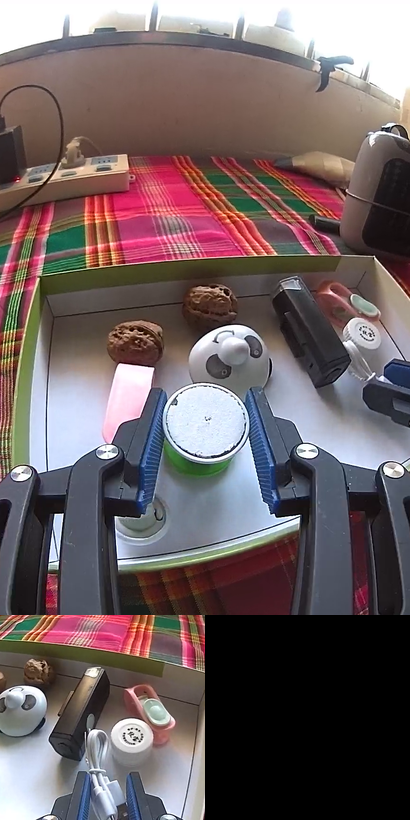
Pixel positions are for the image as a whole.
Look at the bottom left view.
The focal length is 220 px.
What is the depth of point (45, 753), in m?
0.152
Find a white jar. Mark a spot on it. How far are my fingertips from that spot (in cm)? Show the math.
Where the fingertips would meet: at (107, 784), depth ≈ 12.9 cm
White jar: at (131, 742), depth ≈ 13.3 cm
Ahead = object depth − fingertip depth = 13.3 − 12.9 = 0.4 cm
Right of the fingertips ≈ 1.5 cm
Down from the fingertips ≈ -2.5 cm
Distance = √(ahead² + right² + down²) = √(0.4² + 1.5² + (-2.5)²) = 2.9 cm
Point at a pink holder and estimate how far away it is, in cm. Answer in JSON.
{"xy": [148, 712], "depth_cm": 14.2}
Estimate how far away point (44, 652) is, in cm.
18.6
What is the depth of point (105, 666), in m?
0.176
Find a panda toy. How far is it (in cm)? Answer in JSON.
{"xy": [20, 711], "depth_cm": 15.4}
